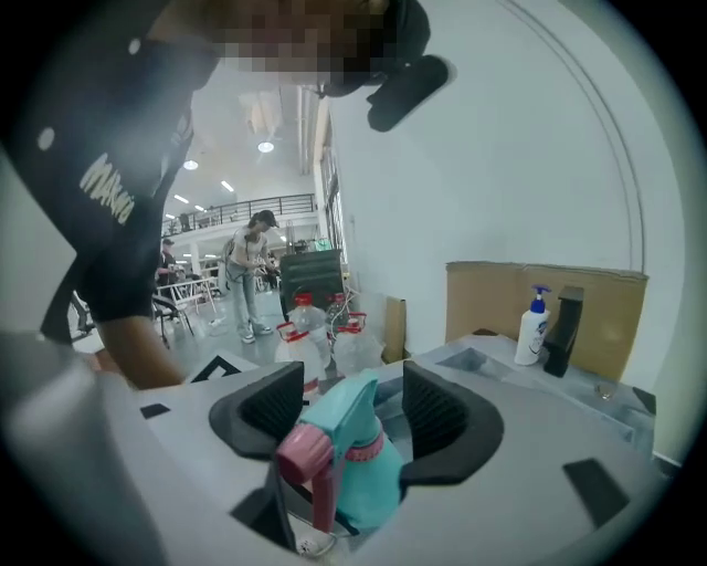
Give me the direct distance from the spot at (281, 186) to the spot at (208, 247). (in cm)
352 cm

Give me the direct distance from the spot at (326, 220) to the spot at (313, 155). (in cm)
258 cm

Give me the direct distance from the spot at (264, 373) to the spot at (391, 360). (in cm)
129 cm

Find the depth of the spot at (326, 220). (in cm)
611 cm

